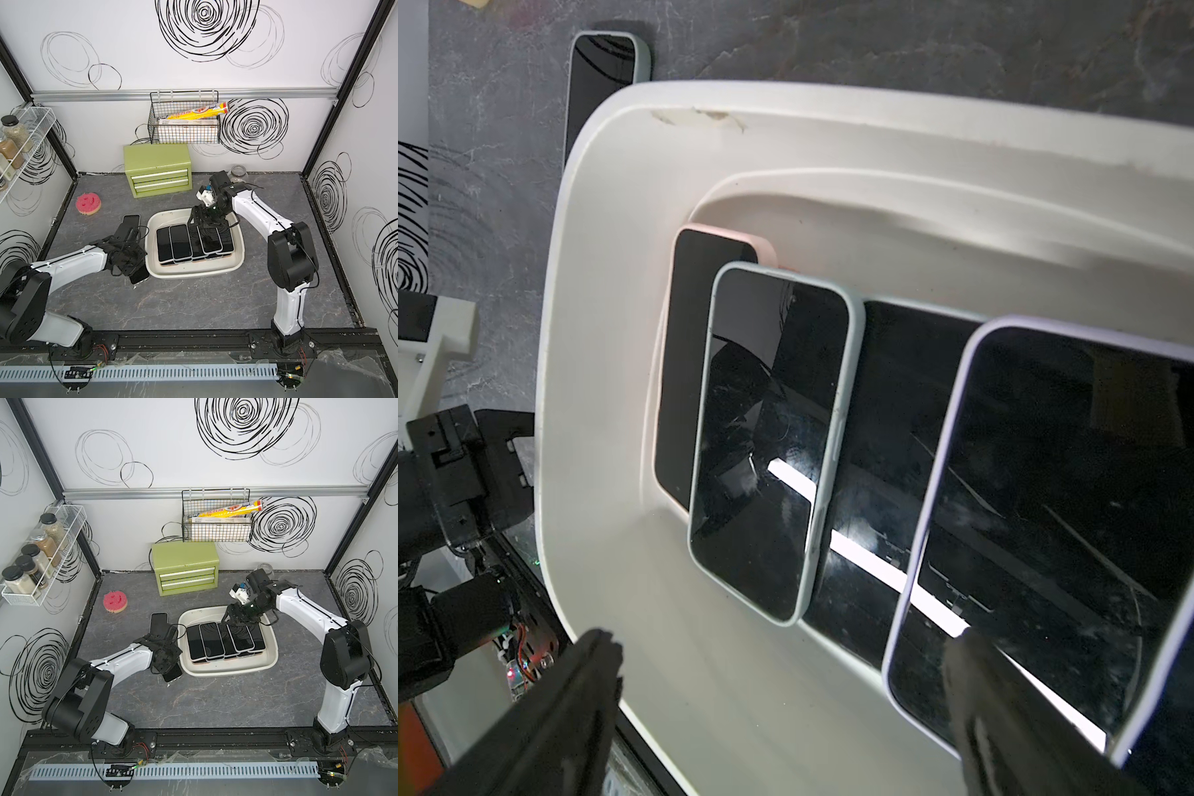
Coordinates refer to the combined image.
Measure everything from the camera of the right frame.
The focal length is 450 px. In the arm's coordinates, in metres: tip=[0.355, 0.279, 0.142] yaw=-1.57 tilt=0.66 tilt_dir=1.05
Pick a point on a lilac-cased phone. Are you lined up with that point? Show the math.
Lilac-cased phone: pixel (1077, 524)
Spot straight below the gripper: (915, 513)
Offset right in the picture ≈ 0.049 m
Offset up in the picture ≈ 0.008 m, ignoring height (the point only appears below the landing spot because of the viewpoint)
Picture right, in the arm's axes = (cos(yaw), sin(yaw)) = (cos(-1.57), sin(-1.57)) = (0.001, -1.000)
Picture up, in the arm's axes = (-sin(yaw), cos(yaw)) = (1.000, 0.001)
Move = offset right · picture right + offset up · picture up = 0.049 · (0.001, -1.000) + 0.008 · (1.000, 0.001) = (0.008, -0.049) m
New position = tip + move = (0.355, 0.279) + (0.008, -0.049) = (0.363, 0.230) m
Length of the move = √(0.008² + (-0.049)²) = 0.050 m
Lined up (within 0.02 m)? 0.050 ≥ 0.02, so no
